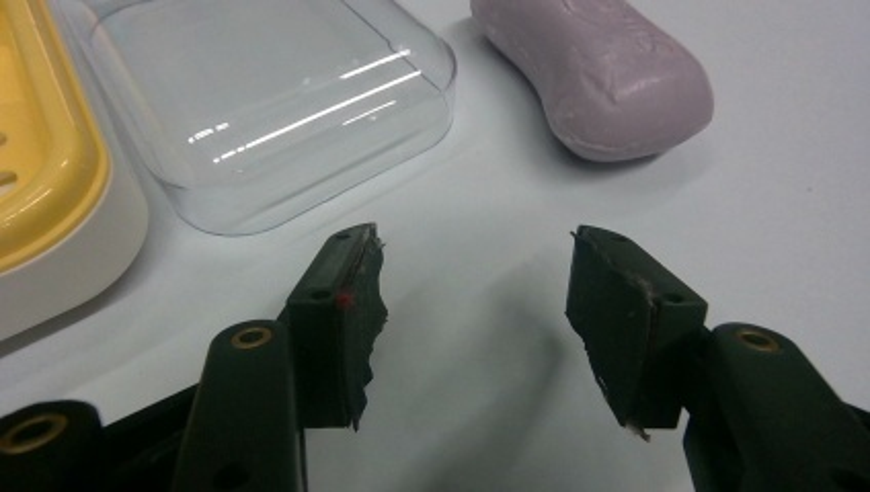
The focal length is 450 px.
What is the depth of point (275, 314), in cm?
11.3
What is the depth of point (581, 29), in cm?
13.1
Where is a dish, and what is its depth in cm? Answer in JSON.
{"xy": [48, 162], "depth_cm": 9.0}
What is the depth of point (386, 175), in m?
0.14
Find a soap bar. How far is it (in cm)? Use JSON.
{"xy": [600, 78], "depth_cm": 12.1}
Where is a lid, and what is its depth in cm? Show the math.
Pixel: (271, 97)
Endpoints: (124, 117), (448, 117)
Size in pixels = 448 - 124 = 324 px
Real size ≈ 10.7 cm
Distance = focal length * real size / size in pixels = 450 * 10.7 / 324 = 14.9 cm
